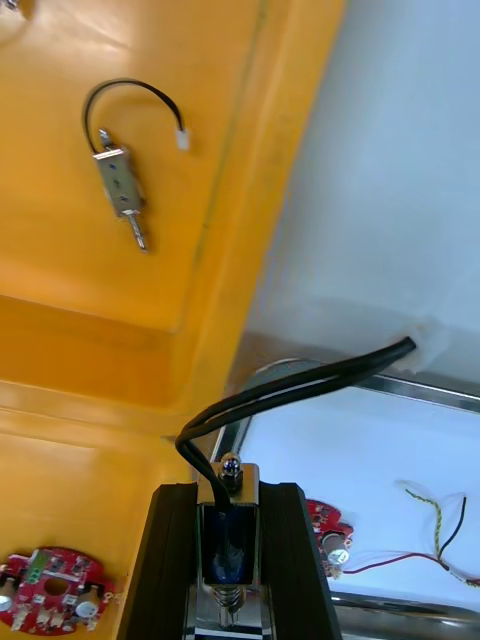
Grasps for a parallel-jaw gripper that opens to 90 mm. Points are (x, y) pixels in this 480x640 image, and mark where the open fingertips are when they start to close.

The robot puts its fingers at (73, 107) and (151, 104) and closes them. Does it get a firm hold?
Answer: No

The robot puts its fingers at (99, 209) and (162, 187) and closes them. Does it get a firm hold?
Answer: Yes

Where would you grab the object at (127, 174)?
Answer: [[94, 198], [157, 172]]

